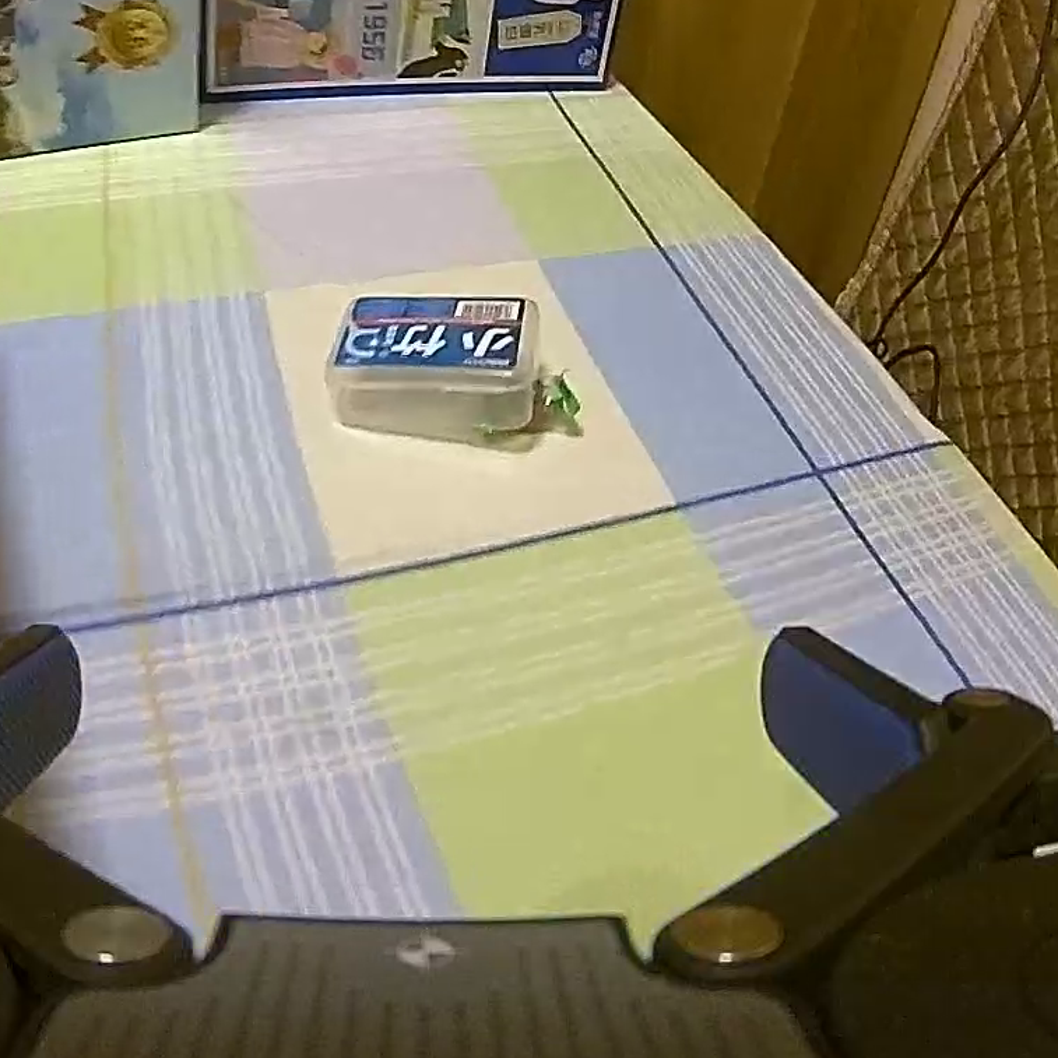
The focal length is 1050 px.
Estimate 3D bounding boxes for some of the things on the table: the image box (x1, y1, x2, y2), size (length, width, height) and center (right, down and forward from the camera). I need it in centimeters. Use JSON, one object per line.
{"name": "small clear plastic box", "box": [326, 296, 539, 442], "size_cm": [8.4, 4.2, 4.6], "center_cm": [-3.9, -6.5, 43.4]}

